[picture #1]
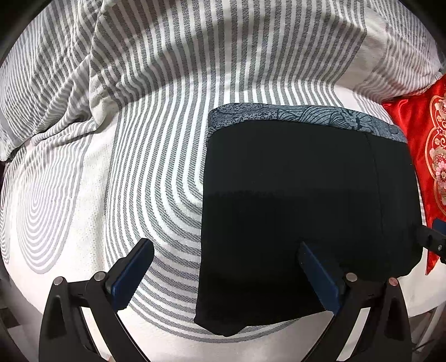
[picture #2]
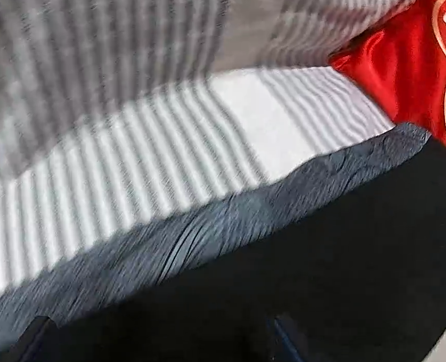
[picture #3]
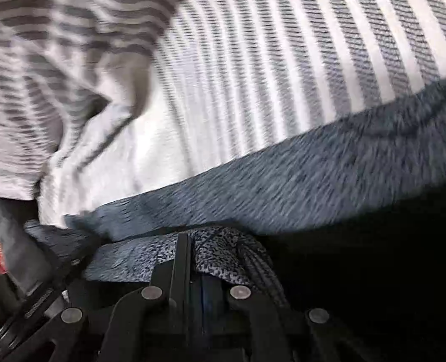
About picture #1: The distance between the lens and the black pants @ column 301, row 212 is 11.4 centimeters.
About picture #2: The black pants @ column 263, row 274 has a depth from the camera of 18.6 centimeters.
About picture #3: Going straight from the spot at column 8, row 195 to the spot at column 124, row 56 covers 62.1 centimeters.
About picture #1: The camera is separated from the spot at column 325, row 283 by 6.6 centimeters.
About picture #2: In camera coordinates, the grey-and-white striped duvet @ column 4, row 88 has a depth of 16.7 centimeters.
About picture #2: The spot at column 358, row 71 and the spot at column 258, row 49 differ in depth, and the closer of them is the spot at column 258, row 49.
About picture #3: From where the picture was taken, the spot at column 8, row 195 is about 54.0 centimeters away.
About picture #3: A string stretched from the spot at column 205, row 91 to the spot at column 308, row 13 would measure 8.7 centimeters.
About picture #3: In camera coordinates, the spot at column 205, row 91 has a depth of 16.6 centimeters.
